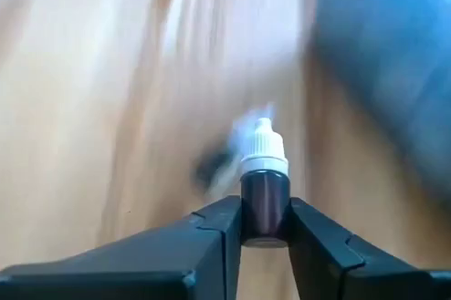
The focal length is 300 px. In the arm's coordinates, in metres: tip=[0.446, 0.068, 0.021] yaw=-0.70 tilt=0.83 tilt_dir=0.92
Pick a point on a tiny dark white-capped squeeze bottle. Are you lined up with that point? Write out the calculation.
Tiny dark white-capped squeeze bottle: at (264, 187)
Spot straight below the gripper: (266, 207)
Error right in the image ≈ -0.001 m
Error up in the image ≈ 0.002 m
Image right, in the arm's axes = (cos(yaw), sin(yaw)) = (cos(-0.70), sin(-0.70)) = (0.765, -0.644)
Image up, in the arm's axes = (-sin(yaw), cos(yaw)) = (0.644, 0.765)
Move = error right * image right + error up * image up = -0.001 * (0.765, -0.644) + 0.002 * (0.644, 0.765) = (0.001, 0.002) m
Goal = tip + move = (0.446, 0.068) + (0.001, 0.002) = (0.447, 0.070) m
Length of the move = sqrt(0.001^2 + 0.002^2) = 0.002 m
Lined up (within 0.02 m)? 0.002 < 0.02, so yes
